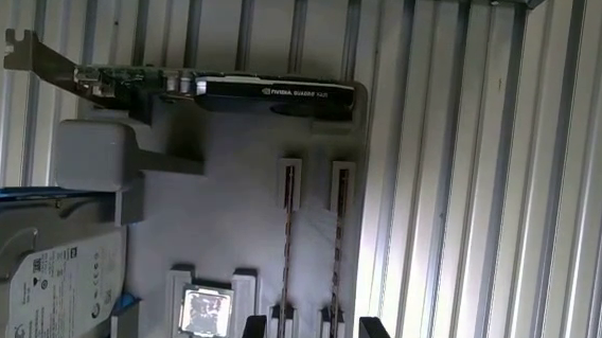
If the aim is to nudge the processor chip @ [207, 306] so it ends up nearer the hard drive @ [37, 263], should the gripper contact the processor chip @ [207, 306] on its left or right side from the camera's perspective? right
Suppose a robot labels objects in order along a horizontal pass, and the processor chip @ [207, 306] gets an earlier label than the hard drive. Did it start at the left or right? right
